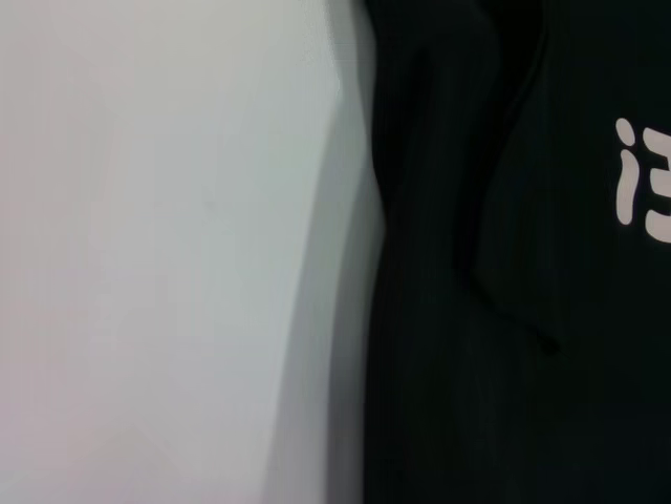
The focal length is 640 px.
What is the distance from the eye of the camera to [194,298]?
172 mm

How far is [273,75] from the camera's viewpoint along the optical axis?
19.6 cm

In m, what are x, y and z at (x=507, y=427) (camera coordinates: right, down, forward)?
(0.060, 0.058, 0.216)

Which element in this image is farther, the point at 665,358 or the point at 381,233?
the point at 665,358

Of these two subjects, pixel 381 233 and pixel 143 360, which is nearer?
pixel 143 360

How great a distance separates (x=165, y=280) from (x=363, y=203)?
0.071 metres

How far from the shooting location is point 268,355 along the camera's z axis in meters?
0.182

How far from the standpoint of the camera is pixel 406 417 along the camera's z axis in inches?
7.59

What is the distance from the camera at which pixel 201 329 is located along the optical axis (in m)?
0.172

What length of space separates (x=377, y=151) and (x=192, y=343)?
88mm

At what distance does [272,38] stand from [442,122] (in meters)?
0.061

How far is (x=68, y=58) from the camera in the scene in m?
0.163

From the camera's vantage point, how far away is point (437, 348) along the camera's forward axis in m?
0.199

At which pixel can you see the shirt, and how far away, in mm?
[503, 314], 216 mm

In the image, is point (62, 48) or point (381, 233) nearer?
point (62, 48)

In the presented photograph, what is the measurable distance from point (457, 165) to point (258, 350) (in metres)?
0.090

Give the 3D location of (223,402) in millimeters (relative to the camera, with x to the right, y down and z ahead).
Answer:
(-28, 40, 173)

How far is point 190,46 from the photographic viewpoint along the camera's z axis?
0.597 feet
